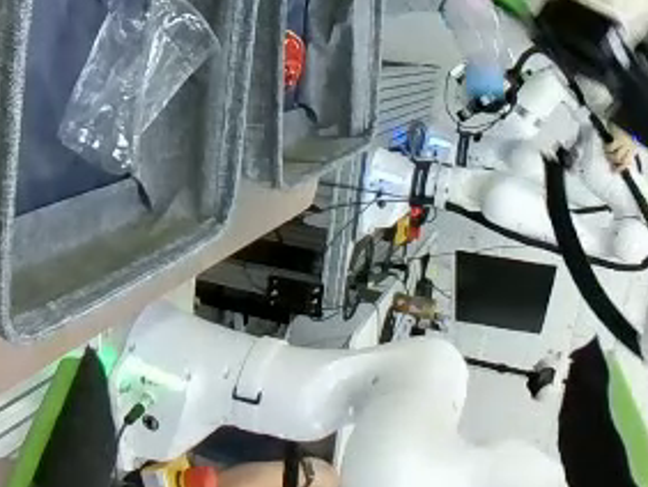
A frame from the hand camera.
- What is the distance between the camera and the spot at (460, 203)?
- About 2.06 meters.
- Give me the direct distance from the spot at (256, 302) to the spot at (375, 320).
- Around 0.33 meters.
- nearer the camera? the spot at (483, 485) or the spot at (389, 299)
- The closer one is the spot at (483, 485).
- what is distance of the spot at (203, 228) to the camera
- Looks like 0.61 meters.
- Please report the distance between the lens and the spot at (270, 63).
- Its depth is about 0.68 meters.
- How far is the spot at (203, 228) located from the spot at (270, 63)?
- I'd say 0.16 meters.
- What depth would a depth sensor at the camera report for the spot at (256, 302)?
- It's about 2.20 meters away.
